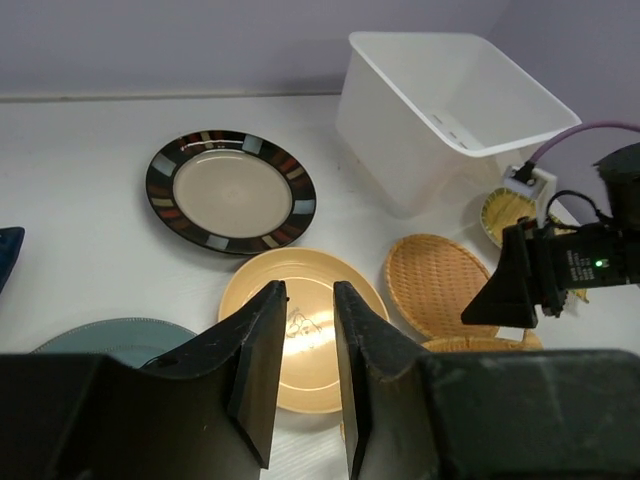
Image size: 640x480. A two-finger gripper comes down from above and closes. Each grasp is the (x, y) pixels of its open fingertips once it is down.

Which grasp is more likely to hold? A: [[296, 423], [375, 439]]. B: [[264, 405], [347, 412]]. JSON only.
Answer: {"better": "B", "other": "finger_hits_object"}

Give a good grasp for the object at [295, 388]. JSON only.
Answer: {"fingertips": [[275, 393], [339, 404]]}

